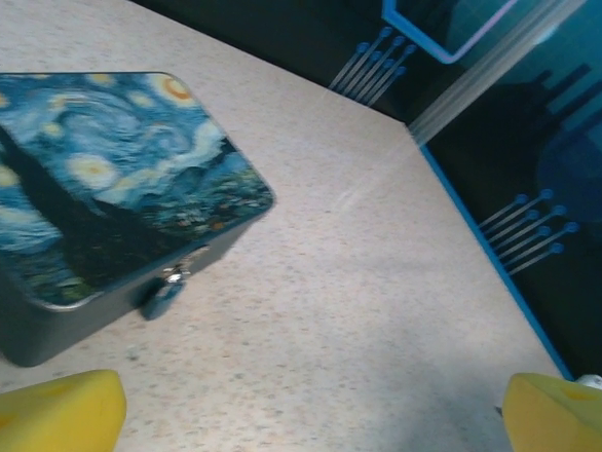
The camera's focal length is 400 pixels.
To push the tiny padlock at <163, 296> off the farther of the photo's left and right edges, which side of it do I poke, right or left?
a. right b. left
b

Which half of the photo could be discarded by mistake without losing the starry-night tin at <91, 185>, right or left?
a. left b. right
b

